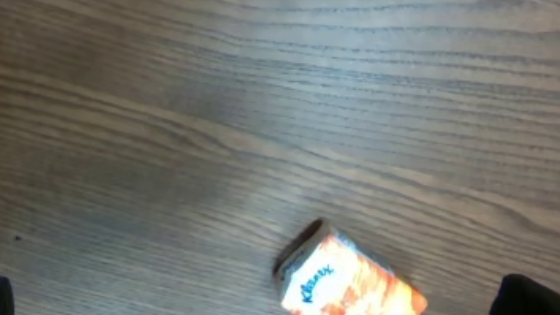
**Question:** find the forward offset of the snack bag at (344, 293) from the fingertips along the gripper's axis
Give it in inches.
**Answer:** 5.8

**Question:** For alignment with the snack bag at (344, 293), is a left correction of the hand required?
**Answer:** No

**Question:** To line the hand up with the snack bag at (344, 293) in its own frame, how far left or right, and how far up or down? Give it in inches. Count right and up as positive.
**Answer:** [2.2, -5.9]

